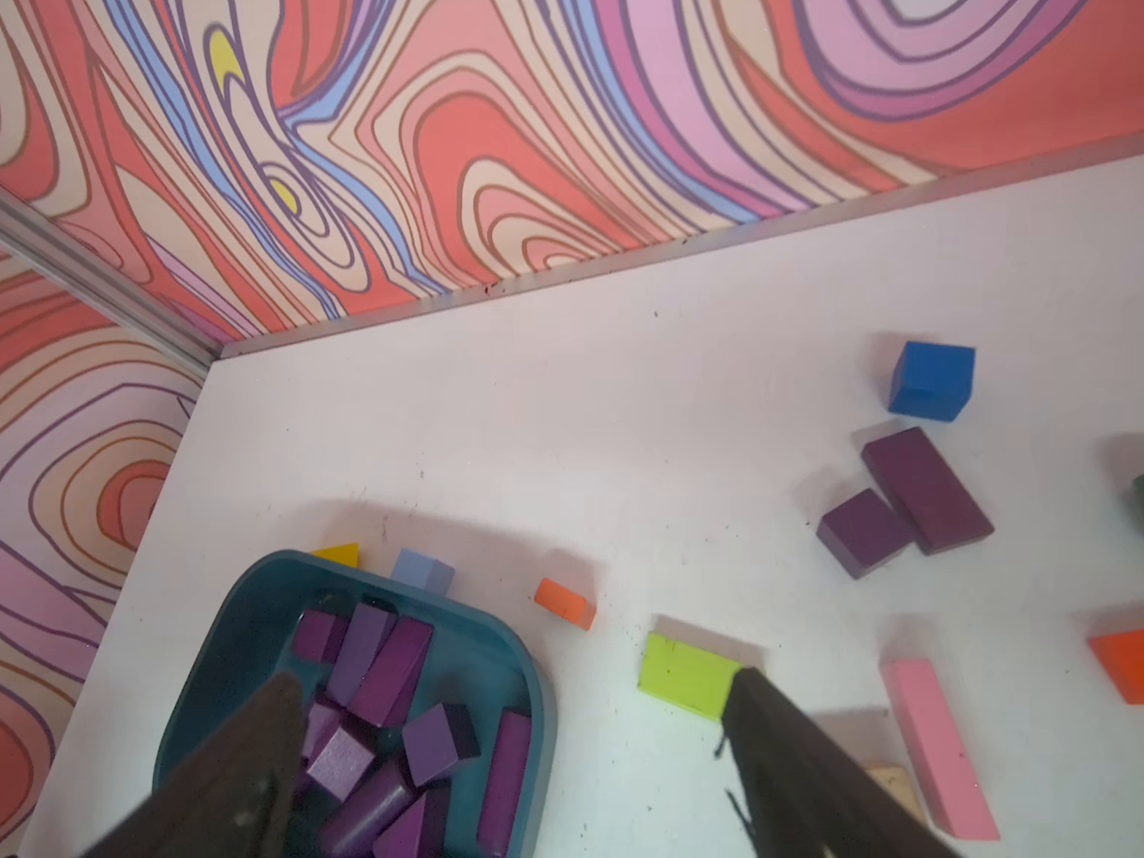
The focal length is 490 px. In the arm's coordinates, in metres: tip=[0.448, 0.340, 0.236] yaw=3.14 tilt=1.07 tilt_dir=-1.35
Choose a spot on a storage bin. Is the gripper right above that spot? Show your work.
Storage bin: pixel (541, 710)
Going straight down, the gripper lands at: (669, 732)
Gap right in the image ≈ -0.051 m
Gap up in the image ≈ 0.007 m
Image right, in the arm's axes = (cos(yaw), sin(yaw)) = (cos(3.14), sin(3.14)) = (-1.000, 0.002)
Image up, in the arm's axes = (-sin(yaw), cos(yaw)) = (-0.002, -1.000)
Move = gap right × image right + gap up × image up = -0.051 × (-1.000, 0.002) + 0.007 × (-0.002, -1.000) = (0.051, -0.007) m
Target = tip + move = (0.448, 0.340) + (0.051, -0.007) = (0.499, 0.333) m
Distance to move = √(0.051² + (-0.007)²) = 0.051 m
Lined up (within 0.02 m)? 0.051 ≥ 0.02, so no
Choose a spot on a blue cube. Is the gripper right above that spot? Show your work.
Blue cube: pixel (929, 379)
Going straight down, the gripper lands at: (669, 732)
Gap right in the image ≈ 0.170 m
Gap up in the image ≈ 0.155 m
Image right, in the arm's axes = (cos(yaw), sin(yaw)) = (cos(3.14), sin(3.14)) = (-1.000, 0.002)
Image up, in the arm's axes = (-sin(yaw), cos(yaw)) = (-0.002, -1.000)
Move = gap right × image right + gap up × image up = 0.170 × (-1.000, 0.002) + 0.155 × (-0.002, -1.000) = (-0.170, -0.155) m
Target = tip + move = (0.448, 0.340) + (-0.170, -0.155) = (0.278, 0.185) m
Distance to move = √((-0.170)² + (-0.155)²) = 0.230 m
Lined up (within 0.02 m)? 0.230 ≥ 0.02, so no
